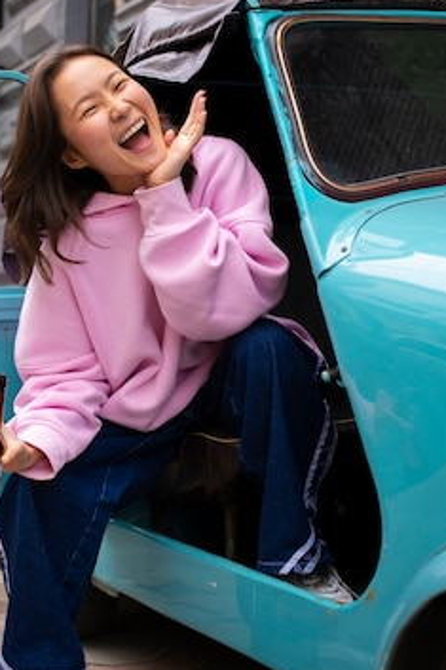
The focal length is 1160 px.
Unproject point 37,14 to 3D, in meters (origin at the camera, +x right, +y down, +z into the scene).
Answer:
(-1.59, -2.75, 9.83)

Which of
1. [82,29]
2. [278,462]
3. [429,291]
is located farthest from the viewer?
[82,29]

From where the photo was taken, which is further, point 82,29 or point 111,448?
point 82,29

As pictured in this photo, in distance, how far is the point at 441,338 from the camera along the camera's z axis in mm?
1789

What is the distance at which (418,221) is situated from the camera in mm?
2075

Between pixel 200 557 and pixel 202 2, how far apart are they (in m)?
1.29

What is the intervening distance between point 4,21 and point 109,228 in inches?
360

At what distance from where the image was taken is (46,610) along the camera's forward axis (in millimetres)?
2345

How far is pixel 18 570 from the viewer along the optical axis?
2333 mm

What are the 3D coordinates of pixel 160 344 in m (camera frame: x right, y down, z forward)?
(-0.13, 0.02, 2.47)

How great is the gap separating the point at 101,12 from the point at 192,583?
773 centimetres

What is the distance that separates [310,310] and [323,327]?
0.07m

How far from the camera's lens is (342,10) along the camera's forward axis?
97.2 inches

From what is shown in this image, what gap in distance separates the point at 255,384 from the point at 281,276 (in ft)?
0.77

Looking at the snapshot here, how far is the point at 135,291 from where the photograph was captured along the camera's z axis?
243 centimetres

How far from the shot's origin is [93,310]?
245cm

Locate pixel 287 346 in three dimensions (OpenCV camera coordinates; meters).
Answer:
(0.13, 0.02, 2.32)

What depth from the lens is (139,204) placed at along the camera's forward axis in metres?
2.33

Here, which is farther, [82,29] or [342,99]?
[82,29]

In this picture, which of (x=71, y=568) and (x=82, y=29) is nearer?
(x=71, y=568)

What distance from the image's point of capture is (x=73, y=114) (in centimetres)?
236

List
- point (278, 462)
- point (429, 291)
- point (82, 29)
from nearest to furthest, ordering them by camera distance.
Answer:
1. point (429, 291)
2. point (278, 462)
3. point (82, 29)

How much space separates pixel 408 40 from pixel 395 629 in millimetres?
1320
